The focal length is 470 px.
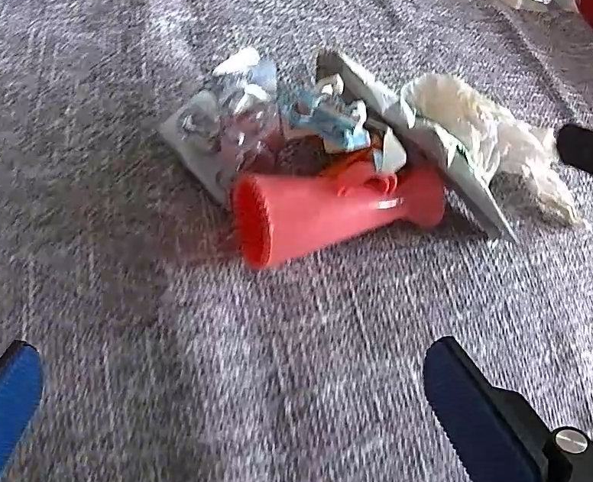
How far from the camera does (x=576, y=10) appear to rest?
1.453ft

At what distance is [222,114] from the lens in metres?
0.169

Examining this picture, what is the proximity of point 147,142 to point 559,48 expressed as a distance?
0.396 m

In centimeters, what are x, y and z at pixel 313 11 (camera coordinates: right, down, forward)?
(1.5, -15.6, 29.4)

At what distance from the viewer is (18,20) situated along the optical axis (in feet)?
0.746

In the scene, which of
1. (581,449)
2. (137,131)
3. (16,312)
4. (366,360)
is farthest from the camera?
(137,131)

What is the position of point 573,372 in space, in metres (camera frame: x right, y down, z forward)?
(0.144, 0.068, 0.206)

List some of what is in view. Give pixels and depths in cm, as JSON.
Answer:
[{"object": "pink plastic cup", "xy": [328, 208], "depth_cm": 17.6}]

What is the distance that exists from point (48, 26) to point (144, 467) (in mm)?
245

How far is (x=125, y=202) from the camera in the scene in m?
0.190

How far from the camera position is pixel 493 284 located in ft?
0.720

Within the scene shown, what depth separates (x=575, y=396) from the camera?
0.656ft

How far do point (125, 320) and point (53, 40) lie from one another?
171mm

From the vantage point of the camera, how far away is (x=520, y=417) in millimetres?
80

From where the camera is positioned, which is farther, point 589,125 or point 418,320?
point 589,125

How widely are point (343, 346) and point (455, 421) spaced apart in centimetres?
8.9

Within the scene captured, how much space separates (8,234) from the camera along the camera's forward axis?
0.168 metres

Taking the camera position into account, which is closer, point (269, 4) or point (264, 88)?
point (264, 88)
